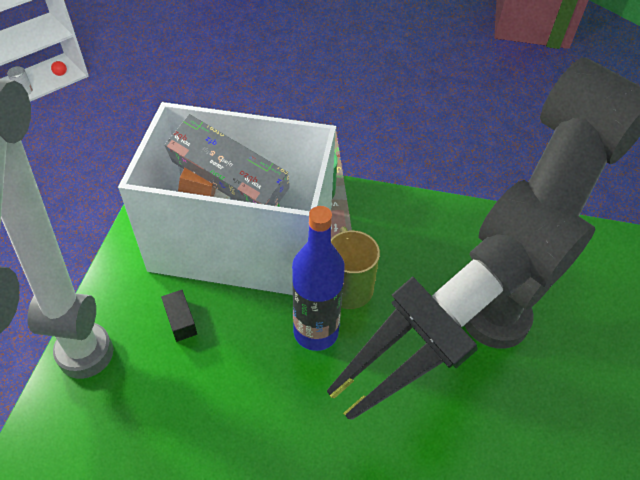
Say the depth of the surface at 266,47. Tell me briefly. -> 305.8 cm from the camera.
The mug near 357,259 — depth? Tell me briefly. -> Roughly 109.3 cm.
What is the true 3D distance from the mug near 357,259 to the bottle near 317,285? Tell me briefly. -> Looks like 23.6 cm.
